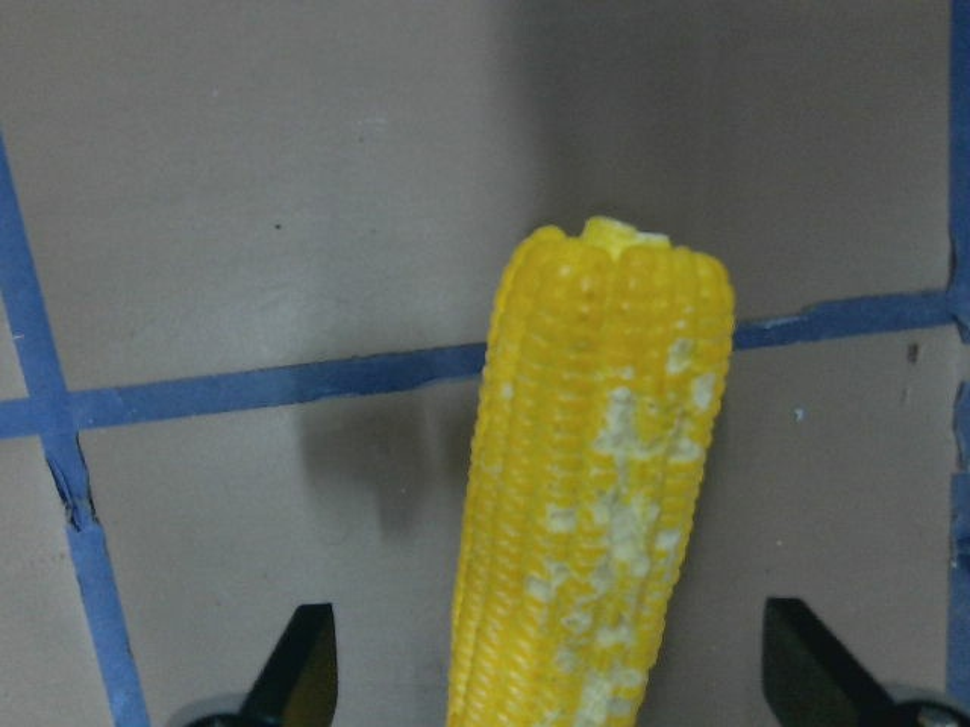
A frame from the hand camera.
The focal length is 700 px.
The end effector points straight at the corn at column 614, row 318 after shifting 0.5 inches right and 2.7 inches up.
